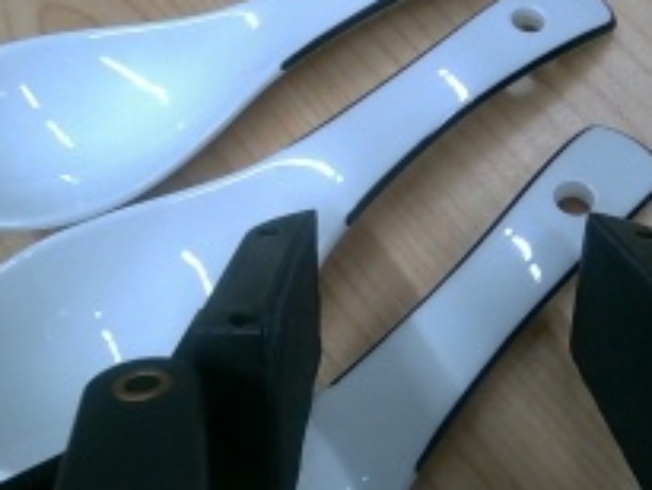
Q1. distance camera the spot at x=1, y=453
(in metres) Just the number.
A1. 0.104

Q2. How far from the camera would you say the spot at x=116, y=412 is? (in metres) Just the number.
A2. 0.065

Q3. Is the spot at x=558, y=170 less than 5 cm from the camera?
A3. no

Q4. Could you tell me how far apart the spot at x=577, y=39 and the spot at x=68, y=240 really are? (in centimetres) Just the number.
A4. 9.8

